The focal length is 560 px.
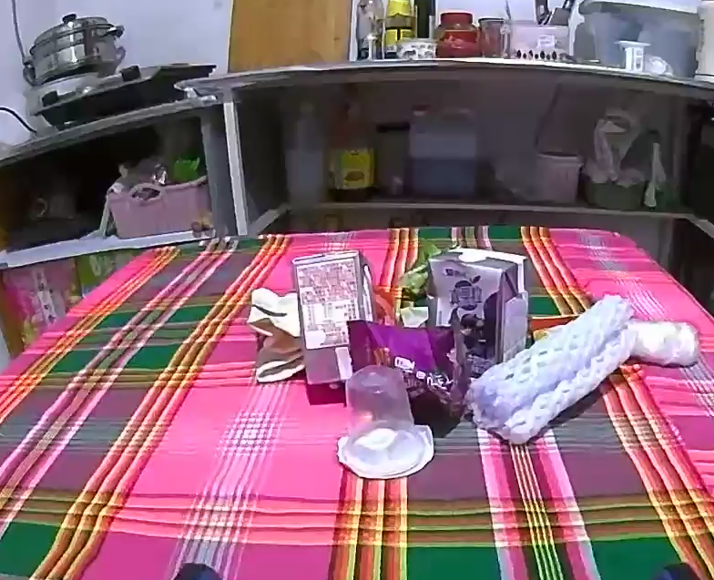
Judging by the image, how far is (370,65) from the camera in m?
0.94

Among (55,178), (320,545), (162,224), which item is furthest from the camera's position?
(55,178)

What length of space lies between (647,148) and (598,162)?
0.13 meters

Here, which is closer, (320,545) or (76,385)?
(320,545)

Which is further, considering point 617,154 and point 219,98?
point 617,154

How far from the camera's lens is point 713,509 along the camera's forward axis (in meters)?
0.20

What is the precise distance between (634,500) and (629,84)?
0.98m

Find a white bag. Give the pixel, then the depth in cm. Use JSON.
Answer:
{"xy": [669, 340], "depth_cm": 31.8}

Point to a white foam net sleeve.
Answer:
(555,368)

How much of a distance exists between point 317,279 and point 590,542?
7.58 inches

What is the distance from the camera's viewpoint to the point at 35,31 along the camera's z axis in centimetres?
133.3

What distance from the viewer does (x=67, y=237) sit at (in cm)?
123.5

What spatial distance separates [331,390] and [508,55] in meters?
1.15

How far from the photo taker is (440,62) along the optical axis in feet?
3.01

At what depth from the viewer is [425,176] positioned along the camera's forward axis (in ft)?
4.29

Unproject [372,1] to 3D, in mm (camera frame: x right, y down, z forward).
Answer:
(14, -740, 1290)

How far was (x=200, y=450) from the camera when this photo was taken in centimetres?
28.6

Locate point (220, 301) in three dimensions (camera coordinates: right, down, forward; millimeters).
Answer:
(-121, 7, 490)

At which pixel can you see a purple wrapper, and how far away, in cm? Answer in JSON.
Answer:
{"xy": [413, 362], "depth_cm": 26.5}

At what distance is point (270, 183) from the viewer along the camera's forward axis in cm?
130.0

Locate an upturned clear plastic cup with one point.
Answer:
(381, 417)
